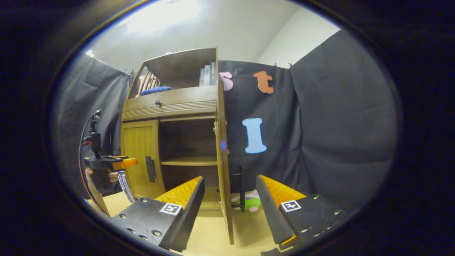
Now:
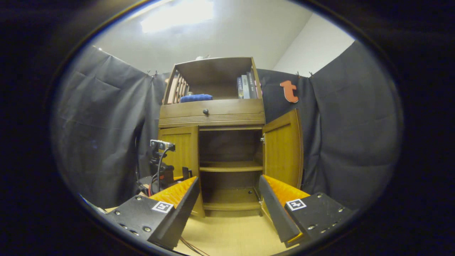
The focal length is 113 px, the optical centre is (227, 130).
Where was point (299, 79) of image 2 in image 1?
[277, 70]
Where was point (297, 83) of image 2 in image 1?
[274, 73]
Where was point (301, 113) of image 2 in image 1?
[278, 104]
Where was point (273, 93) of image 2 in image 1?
[245, 84]
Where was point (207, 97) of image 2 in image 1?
[163, 89]
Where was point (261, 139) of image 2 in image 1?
[214, 129]
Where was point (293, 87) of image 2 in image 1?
[269, 78]
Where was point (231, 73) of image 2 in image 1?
[196, 65]
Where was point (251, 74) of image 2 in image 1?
[214, 64]
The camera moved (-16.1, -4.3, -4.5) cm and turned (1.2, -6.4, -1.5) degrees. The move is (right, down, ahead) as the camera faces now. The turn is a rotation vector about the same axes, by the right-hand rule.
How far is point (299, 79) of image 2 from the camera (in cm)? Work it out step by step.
Match in image 1: (277, 70)
Lens distortion: too large to triangulate
Depth by eye ≈ 101.7 cm
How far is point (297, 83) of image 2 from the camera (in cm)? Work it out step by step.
Match in image 1: (274, 73)
Lens distortion: too large to triangulate
Depth by eye ≈ 100.6 cm
